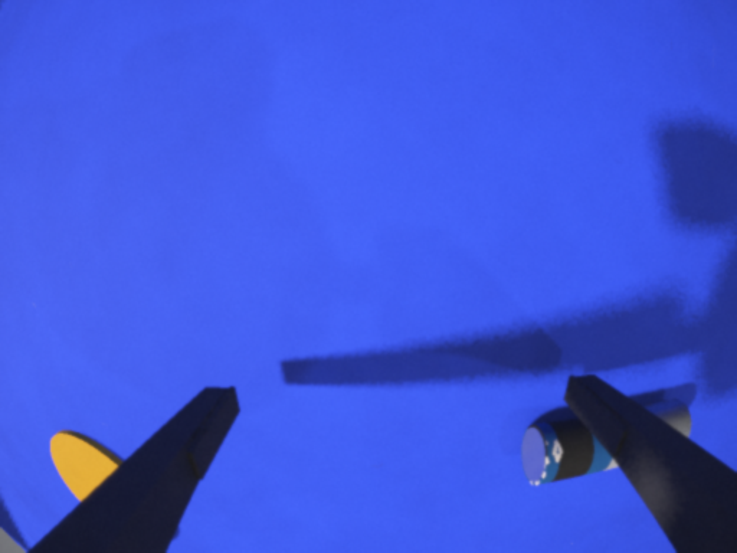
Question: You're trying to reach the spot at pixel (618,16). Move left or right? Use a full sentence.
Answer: To bring the tool in line with the spot at pixel (618,16), nudge it right.

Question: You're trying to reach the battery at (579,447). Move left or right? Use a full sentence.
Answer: To bring the tool in line with the battery at (579,447), nudge it right.

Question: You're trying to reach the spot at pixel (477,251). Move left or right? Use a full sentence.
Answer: To bring the tool in line with the spot at pixel (477,251), nudge it right.

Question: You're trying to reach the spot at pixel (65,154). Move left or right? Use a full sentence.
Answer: To bring the tool in line with the spot at pixel (65,154), nudge it left.

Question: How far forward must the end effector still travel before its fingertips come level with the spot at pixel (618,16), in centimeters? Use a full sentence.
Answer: To be level with the spot at pixel (618,16), the gripper must still advance 0.9 centimeters.

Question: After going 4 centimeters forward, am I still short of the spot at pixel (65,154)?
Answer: no

